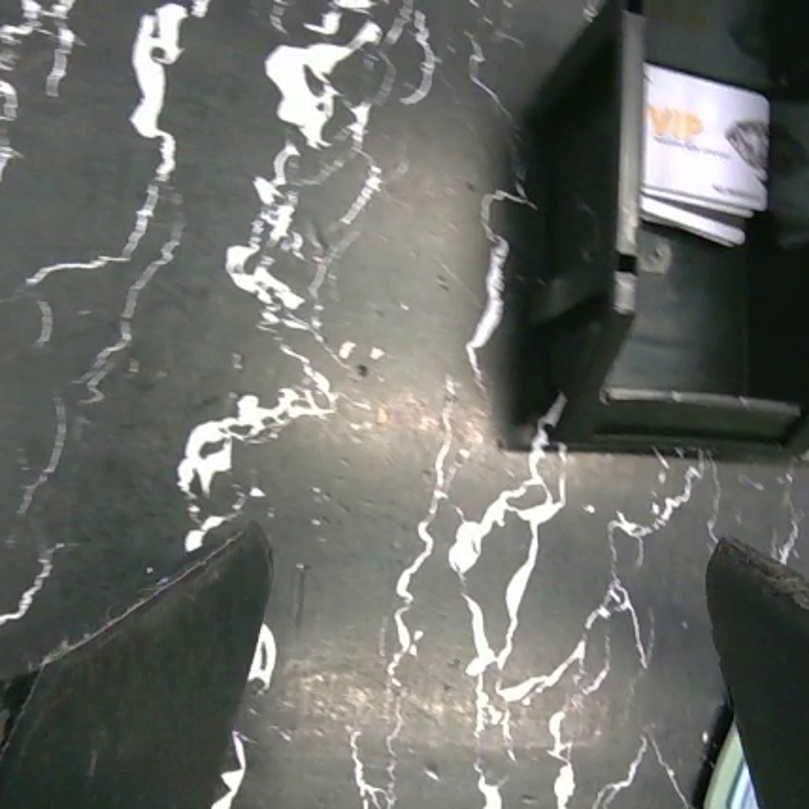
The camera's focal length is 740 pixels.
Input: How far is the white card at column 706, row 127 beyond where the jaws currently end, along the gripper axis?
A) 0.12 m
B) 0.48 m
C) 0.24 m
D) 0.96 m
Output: C)
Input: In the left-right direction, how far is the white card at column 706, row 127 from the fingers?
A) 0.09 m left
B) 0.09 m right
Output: B)
